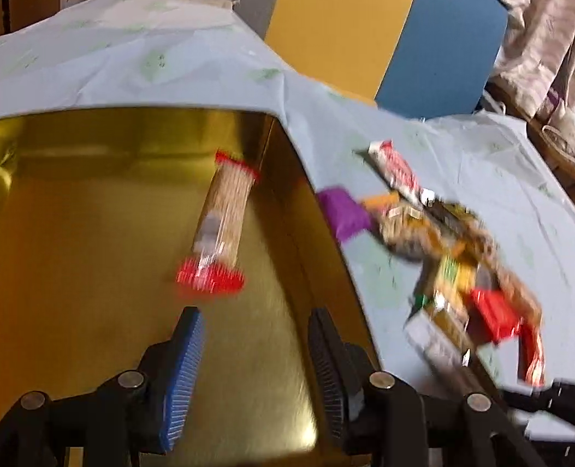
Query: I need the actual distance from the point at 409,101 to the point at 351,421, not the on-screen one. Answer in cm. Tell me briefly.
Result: That's roughly 107.7 centimetres.
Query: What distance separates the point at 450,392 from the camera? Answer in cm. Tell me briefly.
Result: 22.7 centimetres.
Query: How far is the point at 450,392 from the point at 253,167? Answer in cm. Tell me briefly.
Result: Best guess: 26.2 centimetres.
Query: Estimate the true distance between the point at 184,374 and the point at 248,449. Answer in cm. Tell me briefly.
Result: The distance is about 11.5 centimetres.
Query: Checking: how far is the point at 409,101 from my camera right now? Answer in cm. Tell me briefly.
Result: That's 96.6 centimetres.
